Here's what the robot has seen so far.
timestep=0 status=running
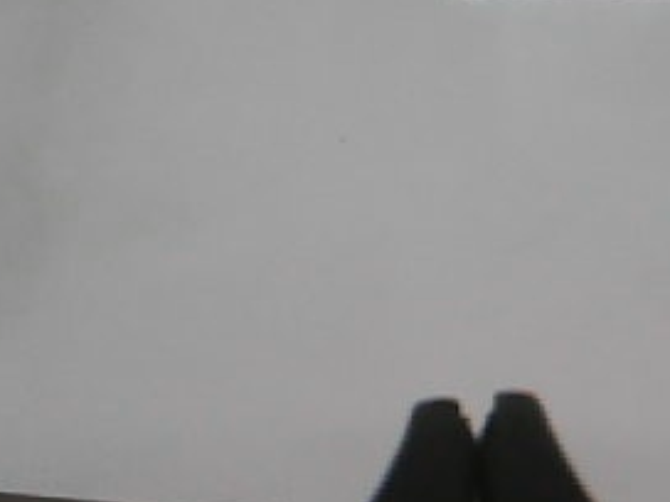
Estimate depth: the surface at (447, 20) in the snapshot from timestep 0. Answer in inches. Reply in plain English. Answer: It's about 12.0 in away.
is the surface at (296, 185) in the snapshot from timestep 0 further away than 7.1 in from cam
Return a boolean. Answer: true
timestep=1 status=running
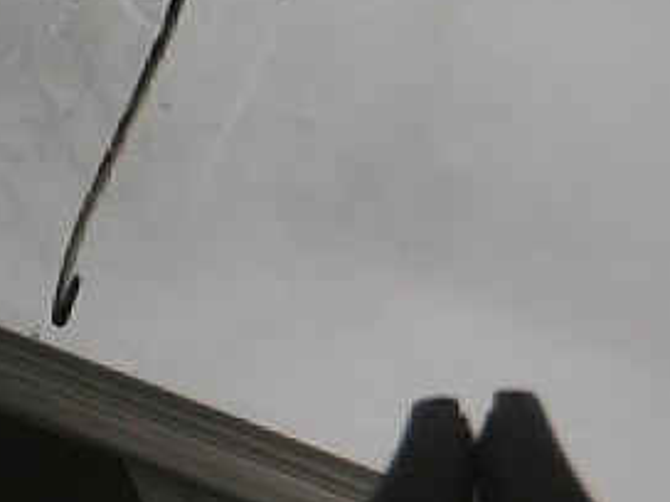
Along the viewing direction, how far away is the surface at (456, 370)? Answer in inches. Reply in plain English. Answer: That's 10.8 in.
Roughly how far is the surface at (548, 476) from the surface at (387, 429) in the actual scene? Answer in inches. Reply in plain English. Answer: Around 7.4 in.
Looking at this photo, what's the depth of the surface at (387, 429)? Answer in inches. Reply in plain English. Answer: The surface at (387, 429) sits about 11.2 in away.
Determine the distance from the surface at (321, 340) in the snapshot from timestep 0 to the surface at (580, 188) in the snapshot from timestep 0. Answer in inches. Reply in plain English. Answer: About 2.8 in.
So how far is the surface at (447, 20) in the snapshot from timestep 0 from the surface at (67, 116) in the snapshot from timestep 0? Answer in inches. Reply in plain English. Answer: It's about 4.0 in.
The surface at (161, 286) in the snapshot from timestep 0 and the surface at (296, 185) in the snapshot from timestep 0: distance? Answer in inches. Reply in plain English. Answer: Best guess: 1.6 in.
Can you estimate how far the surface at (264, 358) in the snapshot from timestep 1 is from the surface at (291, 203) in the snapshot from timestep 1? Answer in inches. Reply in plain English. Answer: About 1.5 in apart.
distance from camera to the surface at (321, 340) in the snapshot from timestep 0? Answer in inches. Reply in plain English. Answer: I'd estimate 11.5 in.
